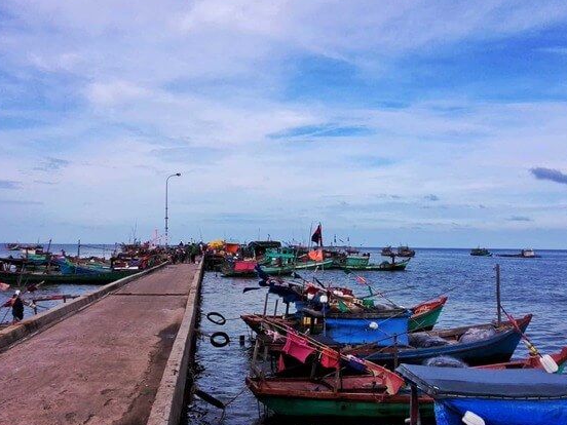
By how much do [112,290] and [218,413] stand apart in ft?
48.4

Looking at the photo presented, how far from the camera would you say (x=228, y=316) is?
29.8m

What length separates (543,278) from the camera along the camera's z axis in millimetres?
68510

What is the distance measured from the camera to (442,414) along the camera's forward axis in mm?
7747

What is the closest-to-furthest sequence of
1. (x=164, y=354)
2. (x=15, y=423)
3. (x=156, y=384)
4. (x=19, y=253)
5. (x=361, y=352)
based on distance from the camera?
(x=15, y=423), (x=156, y=384), (x=164, y=354), (x=361, y=352), (x=19, y=253)

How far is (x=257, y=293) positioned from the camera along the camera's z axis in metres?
41.9

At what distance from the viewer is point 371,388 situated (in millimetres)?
12030

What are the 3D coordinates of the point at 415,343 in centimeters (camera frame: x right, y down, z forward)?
(414, 412, 1704)

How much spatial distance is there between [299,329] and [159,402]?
10.2 meters

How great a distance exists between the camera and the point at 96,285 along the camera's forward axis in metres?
44.4

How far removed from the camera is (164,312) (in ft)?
61.7

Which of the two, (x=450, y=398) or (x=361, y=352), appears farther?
(x=361, y=352)

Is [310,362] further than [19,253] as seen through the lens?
No

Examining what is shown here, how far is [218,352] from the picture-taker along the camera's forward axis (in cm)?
2049

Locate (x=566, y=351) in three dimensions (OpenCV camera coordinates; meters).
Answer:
(6.86, 3.39, 13.15)

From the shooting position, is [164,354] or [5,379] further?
[164,354]

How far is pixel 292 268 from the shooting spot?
52812 mm

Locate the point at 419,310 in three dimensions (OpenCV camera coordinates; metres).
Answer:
(5.59, 4.05, 22.36)

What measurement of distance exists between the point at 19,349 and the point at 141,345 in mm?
2637

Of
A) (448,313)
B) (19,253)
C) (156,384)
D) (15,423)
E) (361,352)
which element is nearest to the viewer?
(15,423)

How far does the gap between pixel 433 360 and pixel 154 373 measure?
21.9 feet

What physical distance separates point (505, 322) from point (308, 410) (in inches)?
363

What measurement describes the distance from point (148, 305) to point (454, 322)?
1702 centimetres
